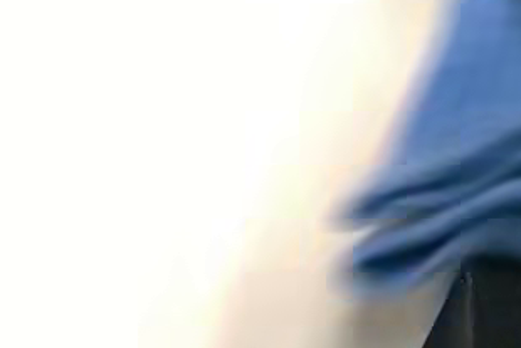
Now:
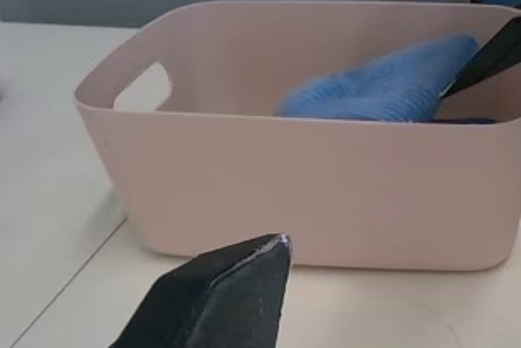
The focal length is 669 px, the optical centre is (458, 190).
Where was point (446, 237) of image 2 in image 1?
out of view
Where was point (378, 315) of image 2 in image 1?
out of view
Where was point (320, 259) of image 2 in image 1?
out of view
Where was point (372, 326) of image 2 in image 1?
out of view
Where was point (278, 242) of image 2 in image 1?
on the gripper
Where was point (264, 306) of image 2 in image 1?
on the gripper
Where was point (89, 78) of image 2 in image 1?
out of view
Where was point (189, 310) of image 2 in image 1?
on the gripper
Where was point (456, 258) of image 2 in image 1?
out of view
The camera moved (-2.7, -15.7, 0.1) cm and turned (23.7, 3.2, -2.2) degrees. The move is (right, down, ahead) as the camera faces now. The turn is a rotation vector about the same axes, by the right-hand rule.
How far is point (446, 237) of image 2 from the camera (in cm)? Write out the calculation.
In image 1: out of view, so can't triangulate
Estimated depth ≈ 33.9 cm
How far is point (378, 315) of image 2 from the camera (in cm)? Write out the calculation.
In image 1: out of view, so can't triangulate
Estimated depth ≈ 33.2 cm
